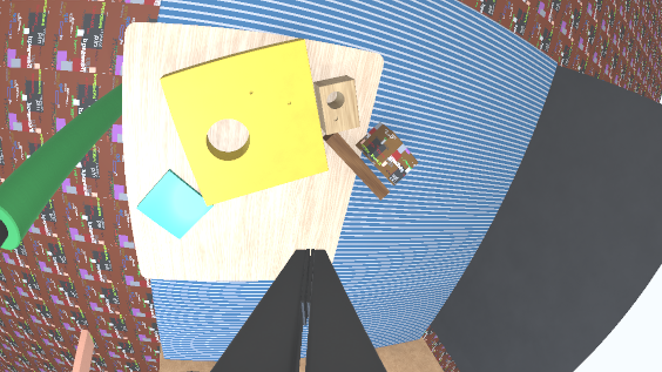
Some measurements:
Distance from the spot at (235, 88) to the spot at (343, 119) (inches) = 5
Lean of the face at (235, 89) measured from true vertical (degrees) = 90
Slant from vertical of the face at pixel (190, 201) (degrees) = 90
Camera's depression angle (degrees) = 55
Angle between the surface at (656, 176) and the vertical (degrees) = 0
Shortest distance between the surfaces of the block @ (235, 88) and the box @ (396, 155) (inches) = 2
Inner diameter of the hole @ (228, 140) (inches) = 2
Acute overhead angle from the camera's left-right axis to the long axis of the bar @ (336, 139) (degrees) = 51
